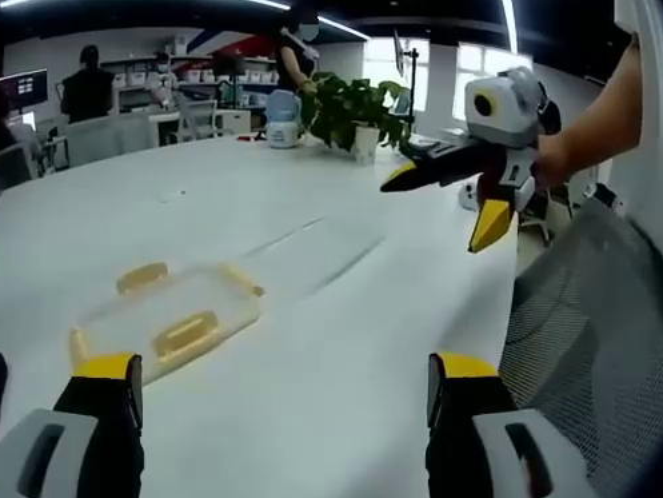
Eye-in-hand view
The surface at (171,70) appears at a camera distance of 155.7 inches.
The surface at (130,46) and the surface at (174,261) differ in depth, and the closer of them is the surface at (174,261).
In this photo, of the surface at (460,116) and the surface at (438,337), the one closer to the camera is the surface at (438,337).
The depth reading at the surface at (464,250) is 16.7 inches.
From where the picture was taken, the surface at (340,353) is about 9.3 inches away.
